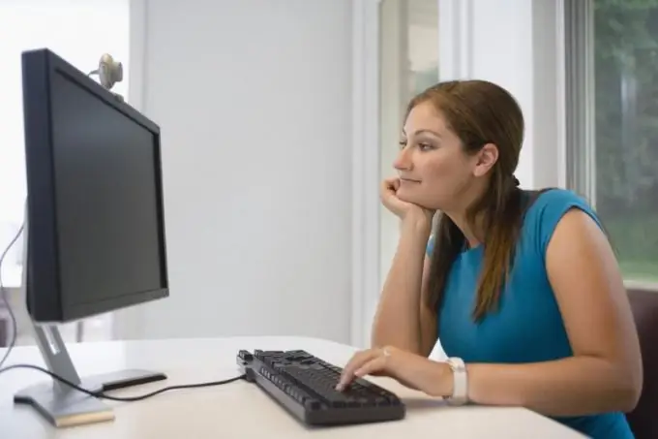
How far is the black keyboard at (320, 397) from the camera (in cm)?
82.6
